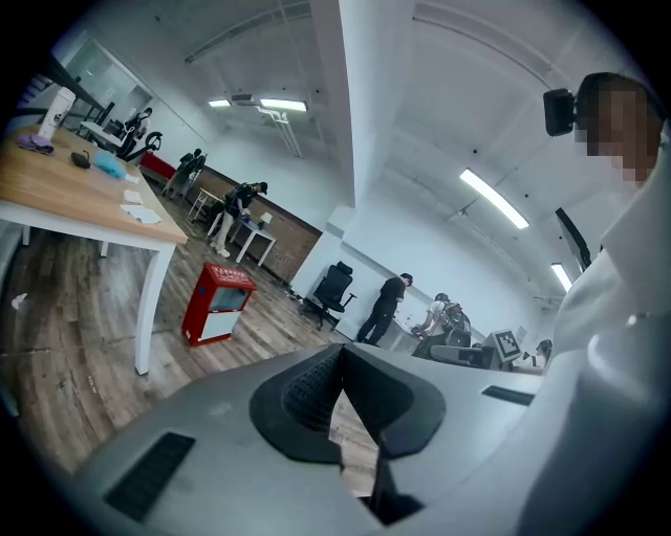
depth to the point at (336, 270) (centimetres) = 301
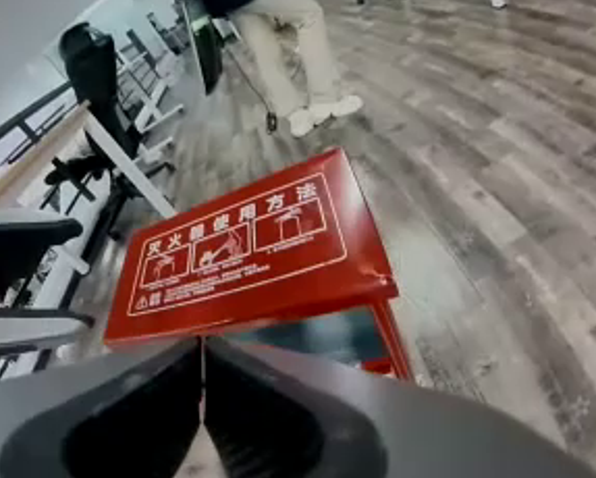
depth to the point at (252, 161) (centimetres) = 161
